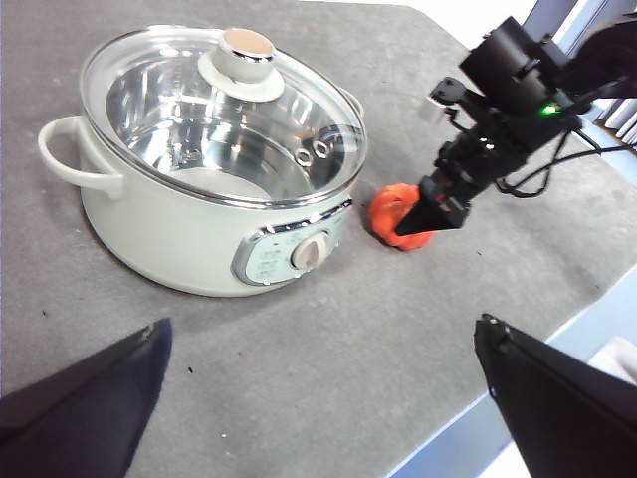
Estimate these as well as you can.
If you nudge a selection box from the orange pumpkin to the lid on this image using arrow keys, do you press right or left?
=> Left
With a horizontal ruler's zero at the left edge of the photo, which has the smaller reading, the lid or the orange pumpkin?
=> The lid
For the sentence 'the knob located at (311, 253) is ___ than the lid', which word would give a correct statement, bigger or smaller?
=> Smaller
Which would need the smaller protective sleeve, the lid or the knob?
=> The knob
